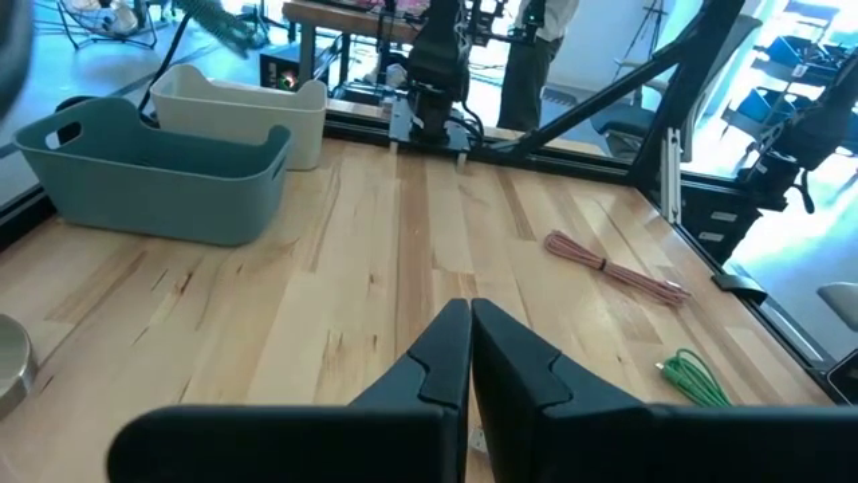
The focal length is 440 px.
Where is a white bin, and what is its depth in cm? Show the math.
Location: (216, 109)
Edges: (156, 107), (322, 127)
Apparent span = √((322 - 156)² + (127 - 107)²) = 167 px
Real span ≈ 18.0 cm
Depth = focal length × real span / apparent span = 440 × 18.0 / 167 = 47.4 cm
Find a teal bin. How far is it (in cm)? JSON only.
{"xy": [136, 179], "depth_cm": 35.4}
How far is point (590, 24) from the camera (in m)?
3.763
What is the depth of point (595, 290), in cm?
47.0
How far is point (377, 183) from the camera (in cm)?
58.1
